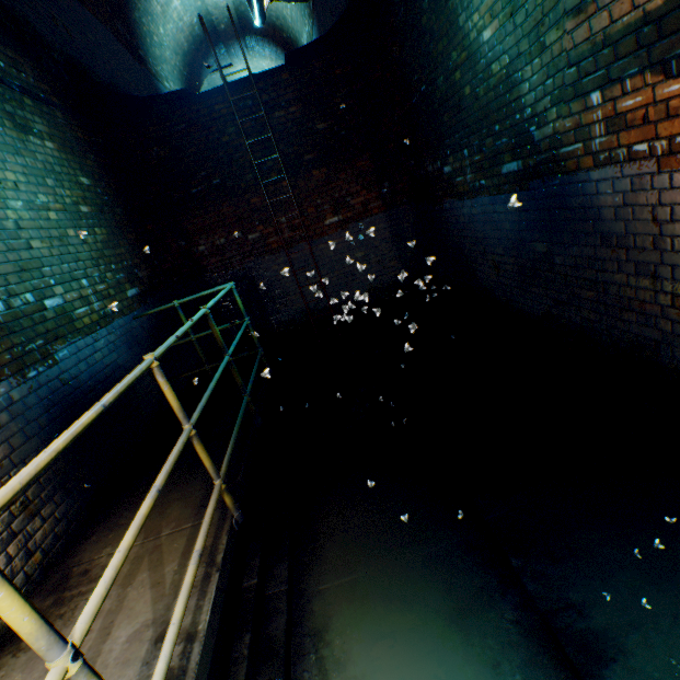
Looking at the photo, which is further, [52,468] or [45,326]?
[45,326]

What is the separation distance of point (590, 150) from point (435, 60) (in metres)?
2.61

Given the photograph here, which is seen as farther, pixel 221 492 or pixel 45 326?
pixel 45 326

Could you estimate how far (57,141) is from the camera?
429cm

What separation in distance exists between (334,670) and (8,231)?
172 inches

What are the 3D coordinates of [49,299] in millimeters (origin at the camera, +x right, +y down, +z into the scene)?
(-2764, -388, 3352)

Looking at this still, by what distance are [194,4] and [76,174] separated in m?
10.8

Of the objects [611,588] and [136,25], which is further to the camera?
[136,25]

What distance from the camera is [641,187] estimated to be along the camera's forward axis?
2156mm

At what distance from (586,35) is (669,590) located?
10.6 ft

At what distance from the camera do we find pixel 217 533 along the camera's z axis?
7.66ft

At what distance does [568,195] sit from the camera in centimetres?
276

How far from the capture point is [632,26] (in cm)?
183

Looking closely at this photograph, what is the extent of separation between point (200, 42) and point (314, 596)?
1701cm

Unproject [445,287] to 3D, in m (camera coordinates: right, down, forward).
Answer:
(0.52, -0.26, 1.74)

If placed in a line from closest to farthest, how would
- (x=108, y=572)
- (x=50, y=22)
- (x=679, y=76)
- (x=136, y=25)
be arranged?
(x=108, y=572) → (x=679, y=76) → (x=50, y=22) → (x=136, y=25)

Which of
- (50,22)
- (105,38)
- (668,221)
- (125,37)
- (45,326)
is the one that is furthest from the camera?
(125,37)

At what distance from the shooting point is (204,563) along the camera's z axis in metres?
2.15

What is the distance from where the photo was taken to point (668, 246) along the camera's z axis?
6.96 feet

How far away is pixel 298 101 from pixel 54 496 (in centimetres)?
622

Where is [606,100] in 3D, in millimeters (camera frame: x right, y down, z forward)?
(1644, -1482, 2148)

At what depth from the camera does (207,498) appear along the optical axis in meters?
2.70

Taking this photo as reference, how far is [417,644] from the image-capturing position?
7.46 feet
